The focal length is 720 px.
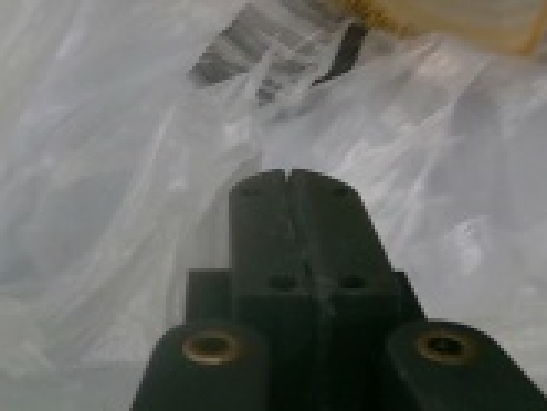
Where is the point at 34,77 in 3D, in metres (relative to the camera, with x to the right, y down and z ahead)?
(-0.047, -0.025, 0.137)

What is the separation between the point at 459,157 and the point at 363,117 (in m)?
0.020

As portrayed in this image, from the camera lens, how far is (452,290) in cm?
12.0

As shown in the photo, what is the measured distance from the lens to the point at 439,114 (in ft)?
0.457

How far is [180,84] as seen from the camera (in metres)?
0.139

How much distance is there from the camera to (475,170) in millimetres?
139

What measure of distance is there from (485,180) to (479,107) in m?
0.016

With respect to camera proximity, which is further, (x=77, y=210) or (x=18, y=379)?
(x=77, y=210)

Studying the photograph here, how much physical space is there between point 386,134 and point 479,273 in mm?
31

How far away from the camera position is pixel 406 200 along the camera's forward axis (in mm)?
132

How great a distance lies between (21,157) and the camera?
124mm

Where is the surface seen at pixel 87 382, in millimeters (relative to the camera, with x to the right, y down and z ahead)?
(-26, 25, 100)

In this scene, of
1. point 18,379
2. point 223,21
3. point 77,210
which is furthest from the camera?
point 223,21

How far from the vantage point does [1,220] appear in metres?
0.116

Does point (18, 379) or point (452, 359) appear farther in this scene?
point (18, 379)

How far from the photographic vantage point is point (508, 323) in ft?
0.385

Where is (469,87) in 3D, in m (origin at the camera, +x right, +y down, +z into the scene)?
(0.037, -0.023, 0.142)

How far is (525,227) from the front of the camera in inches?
5.23

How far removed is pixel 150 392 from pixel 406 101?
0.088 metres

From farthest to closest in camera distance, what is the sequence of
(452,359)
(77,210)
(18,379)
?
(77,210) > (18,379) > (452,359)

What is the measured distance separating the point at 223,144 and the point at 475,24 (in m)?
0.051

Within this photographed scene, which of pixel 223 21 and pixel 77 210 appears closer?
pixel 77 210

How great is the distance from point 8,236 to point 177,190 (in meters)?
0.029
